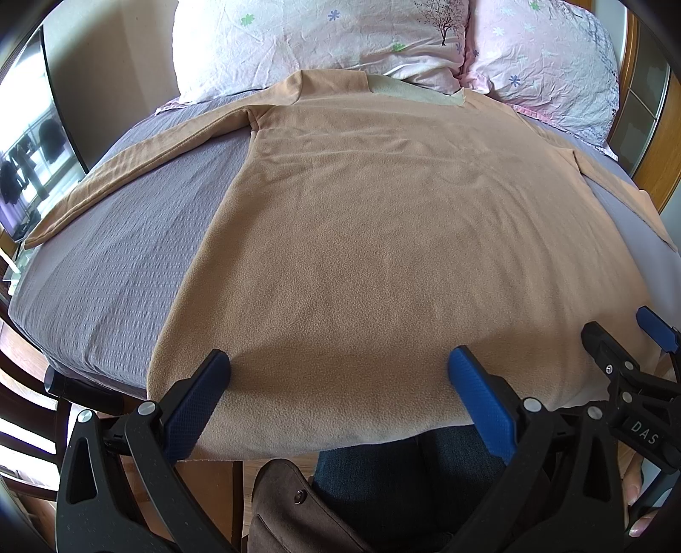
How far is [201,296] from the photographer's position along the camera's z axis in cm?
12.6

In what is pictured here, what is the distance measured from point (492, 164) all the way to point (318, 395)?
252mm

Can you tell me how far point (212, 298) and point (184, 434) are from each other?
7.7 centimetres

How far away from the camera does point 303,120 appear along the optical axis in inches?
9.52

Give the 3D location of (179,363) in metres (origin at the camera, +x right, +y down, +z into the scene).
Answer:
(-0.077, 0.041, 0.106)

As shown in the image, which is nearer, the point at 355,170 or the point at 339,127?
the point at 355,170

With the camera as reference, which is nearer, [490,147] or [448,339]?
[448,339]

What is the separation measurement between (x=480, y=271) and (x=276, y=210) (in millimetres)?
133

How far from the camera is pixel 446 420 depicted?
9.9 centimetres

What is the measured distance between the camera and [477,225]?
160 mm

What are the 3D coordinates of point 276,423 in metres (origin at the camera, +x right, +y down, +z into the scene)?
(-0.026, 0.061, 0.098)

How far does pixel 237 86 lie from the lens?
1.093ft

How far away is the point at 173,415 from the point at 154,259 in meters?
0.129

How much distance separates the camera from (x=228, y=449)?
3.76 inches

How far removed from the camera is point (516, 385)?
10.1 centimetres

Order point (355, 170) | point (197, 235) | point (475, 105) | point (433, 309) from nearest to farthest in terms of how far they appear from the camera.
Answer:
point (433, 309) → point (197, 235) → point (355, 170) → point (475, 105)

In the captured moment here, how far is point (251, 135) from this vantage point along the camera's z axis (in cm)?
23.5

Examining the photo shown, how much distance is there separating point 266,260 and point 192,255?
5.5 cm

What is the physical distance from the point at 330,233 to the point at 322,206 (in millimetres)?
26

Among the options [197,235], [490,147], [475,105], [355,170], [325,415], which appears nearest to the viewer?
[325,415]

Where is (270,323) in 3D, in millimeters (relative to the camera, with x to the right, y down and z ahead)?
(-32, 21, 121)

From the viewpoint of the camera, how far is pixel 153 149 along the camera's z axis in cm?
24.8
